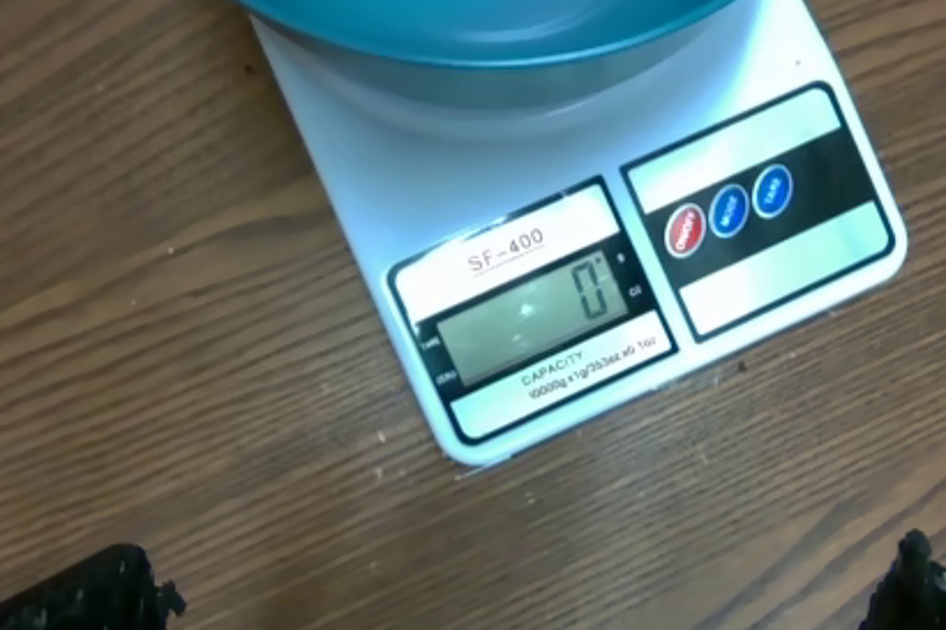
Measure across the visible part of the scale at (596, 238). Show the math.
True size ≈ 15.0 cm
Edge pixels: (354, 251), (827, 48)
Size in pixels = sqrt((827 - 354)^2 + (251 - 48)^2) = 515 px
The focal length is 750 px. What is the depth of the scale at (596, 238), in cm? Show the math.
Depth = focal length * true size / size in pixels = 750 * 15.0 / 515 = 21.8 cm
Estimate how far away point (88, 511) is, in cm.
22.0
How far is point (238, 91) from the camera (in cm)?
23.6
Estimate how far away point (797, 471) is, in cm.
22.9
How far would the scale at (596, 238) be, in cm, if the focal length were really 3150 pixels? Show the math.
Depth = focal length * true size / size in pixels = 3150 * 15.0 / 515 = 91.7 cm
